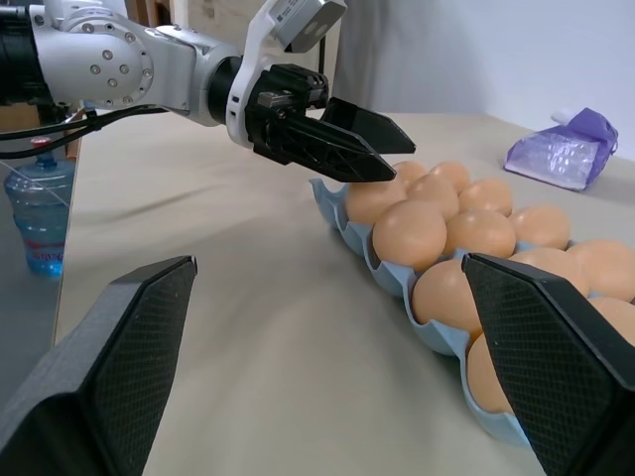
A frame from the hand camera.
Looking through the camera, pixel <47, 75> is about 217mm away.
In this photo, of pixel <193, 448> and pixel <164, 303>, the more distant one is pixel <193, 448>.
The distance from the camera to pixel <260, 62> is 243mm.
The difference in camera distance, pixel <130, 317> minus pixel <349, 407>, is -101mm.
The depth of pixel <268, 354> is 192mm.
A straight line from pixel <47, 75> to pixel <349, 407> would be 238mm long.
